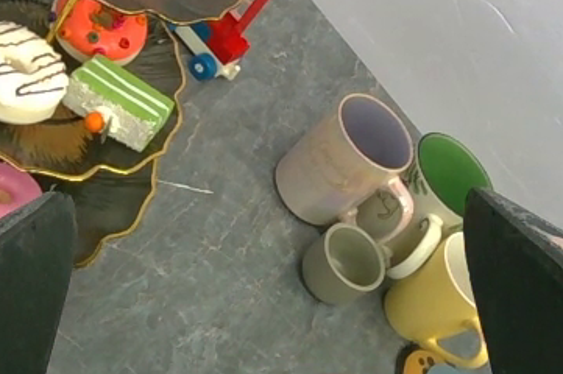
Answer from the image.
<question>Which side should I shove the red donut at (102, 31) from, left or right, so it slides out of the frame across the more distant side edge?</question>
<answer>Left</answer>
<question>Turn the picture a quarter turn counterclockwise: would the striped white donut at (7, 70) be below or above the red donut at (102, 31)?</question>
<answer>Below</answer>
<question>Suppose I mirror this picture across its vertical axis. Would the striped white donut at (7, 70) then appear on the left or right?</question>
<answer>Right</answer>
